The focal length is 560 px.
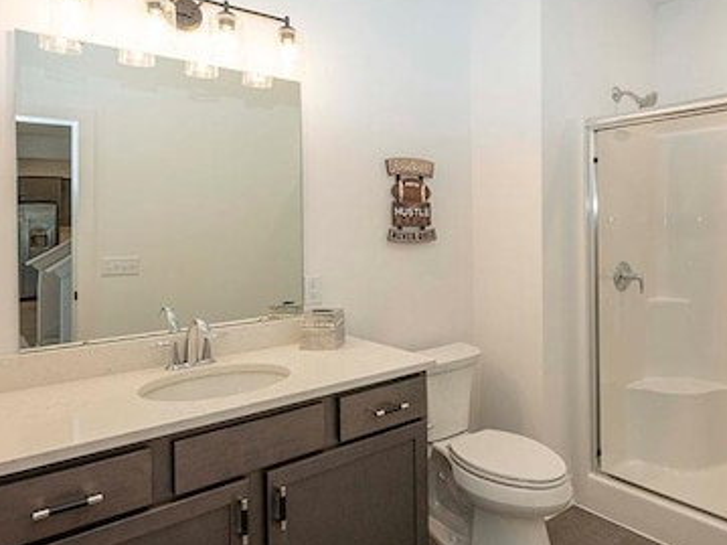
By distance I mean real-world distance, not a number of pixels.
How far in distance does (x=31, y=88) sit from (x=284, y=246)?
35.5 inches

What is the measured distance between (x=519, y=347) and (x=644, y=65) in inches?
69.2

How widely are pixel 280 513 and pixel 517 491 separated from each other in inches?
33.9

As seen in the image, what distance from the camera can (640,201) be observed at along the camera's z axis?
2.77 meters

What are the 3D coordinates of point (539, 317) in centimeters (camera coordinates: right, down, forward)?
(80, 20, 243)

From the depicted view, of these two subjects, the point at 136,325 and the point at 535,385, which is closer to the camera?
the point at 136,325

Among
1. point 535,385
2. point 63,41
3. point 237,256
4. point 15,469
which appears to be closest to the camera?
point 15,469

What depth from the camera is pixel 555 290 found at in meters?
2.49

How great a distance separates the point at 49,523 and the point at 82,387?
0.53 meters

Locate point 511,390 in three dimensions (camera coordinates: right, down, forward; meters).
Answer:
(0.71, 0.56, 2.56)

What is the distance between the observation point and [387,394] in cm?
174

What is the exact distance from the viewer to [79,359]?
1.77 metres

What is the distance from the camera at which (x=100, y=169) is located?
182 cm

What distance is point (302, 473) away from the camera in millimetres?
1534

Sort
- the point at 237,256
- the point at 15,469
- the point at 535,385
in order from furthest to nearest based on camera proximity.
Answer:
the point at 535,385 → the point at 237,256 → the point at 15,469

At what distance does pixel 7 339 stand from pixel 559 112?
2.27 m

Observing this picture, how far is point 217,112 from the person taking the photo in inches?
80.0

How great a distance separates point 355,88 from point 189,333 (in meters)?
1.20

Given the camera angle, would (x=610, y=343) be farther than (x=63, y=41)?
Yes

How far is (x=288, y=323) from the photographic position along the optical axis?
2.17 metres

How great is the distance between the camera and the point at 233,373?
74.2 inches

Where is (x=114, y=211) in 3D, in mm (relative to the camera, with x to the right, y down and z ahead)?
(-767, -188, 1838)

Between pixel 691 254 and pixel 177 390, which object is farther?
pixel 691 254
